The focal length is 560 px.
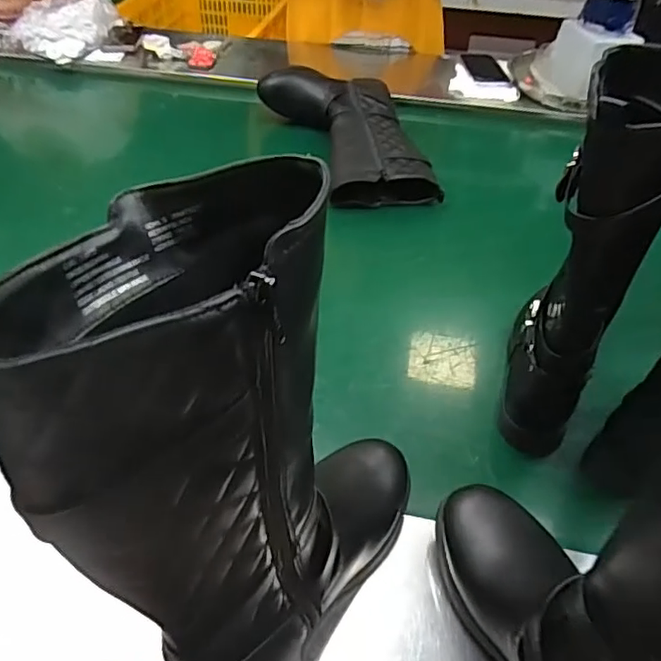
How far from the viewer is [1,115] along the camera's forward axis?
1.474 metres

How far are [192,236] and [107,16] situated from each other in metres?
1.259

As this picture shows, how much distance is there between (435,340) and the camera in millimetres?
631

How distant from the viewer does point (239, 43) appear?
124.2cm

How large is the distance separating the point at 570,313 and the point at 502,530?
17.1 centimetres

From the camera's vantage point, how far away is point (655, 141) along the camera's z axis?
0.316 meters

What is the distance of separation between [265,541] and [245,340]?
141 mm

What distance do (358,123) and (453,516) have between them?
677 millimetres

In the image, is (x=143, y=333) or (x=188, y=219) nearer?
(x=143, y=333)

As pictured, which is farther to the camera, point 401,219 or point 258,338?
point 401,219

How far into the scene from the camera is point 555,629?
0.305 meters

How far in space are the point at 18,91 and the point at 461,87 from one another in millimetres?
1080

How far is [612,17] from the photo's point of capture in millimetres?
939

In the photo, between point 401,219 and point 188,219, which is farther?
point 401,219

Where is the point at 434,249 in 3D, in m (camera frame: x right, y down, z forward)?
(0.142, -0.110, 0.766)

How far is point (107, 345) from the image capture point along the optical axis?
14.9cm

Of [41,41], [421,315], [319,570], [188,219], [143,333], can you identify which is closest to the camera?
[143,333]

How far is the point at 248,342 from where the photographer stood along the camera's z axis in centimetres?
18.4

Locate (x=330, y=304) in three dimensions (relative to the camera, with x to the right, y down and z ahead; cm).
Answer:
(0.0, -3.0, 65.4)

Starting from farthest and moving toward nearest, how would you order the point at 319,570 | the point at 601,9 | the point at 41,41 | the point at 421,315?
the point at 41,41, the point at 601,9, the point at 421,315, the point at 319,570

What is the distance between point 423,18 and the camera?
1.174 m

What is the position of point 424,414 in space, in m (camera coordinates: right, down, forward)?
(0.095, 0.084, 0.568)

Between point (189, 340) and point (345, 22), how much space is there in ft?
3.977
